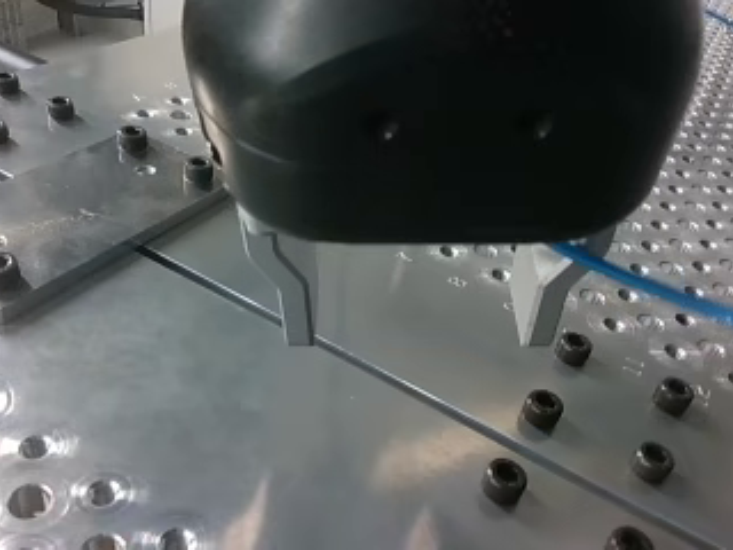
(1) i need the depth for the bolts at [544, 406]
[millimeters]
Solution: 189 mm
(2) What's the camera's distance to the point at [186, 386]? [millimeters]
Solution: 176 mm
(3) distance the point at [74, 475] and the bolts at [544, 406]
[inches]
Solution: 4.7 in
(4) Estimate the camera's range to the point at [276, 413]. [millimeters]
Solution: 173 mm
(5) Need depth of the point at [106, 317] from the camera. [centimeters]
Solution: 19.1 cm
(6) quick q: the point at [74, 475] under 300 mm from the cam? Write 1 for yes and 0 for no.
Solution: 1
